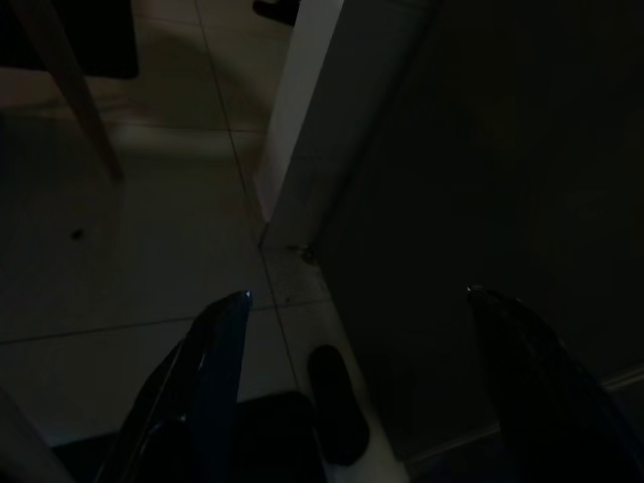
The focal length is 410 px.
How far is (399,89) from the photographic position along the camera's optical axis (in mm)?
663

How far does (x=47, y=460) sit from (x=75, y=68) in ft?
1.867

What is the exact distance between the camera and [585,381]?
0.231ft

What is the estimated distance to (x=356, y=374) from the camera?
83.3 centimetres

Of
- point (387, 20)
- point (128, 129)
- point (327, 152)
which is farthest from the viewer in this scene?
point (128, 129)

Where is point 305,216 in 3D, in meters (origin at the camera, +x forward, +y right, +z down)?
(0.902, -0.038, -0.047)

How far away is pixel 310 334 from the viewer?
2.839ft

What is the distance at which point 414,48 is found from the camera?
63.8 cm

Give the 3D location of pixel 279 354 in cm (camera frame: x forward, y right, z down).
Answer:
(81.6, -8.7, 23.4)

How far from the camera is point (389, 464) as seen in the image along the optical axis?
2.487 ft

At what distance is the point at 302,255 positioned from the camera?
38.61 inches

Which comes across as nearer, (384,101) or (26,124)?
(384,101)

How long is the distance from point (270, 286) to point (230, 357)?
2.697ft

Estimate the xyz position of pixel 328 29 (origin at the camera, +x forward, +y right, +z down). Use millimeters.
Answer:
(606, 9, -312)

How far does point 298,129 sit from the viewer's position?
0.727m

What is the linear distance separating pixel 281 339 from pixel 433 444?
13.51 inches

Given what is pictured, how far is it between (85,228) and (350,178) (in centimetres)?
56.0

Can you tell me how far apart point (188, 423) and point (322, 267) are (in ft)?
2.868

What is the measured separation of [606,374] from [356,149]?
1.735 feet

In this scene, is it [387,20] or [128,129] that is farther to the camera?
[128,129]

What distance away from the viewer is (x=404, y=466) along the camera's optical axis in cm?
74.2

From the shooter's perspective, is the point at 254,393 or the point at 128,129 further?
the point at 128,129

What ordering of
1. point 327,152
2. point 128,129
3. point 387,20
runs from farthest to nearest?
point 128,129 → point 327,152 → point 387,20
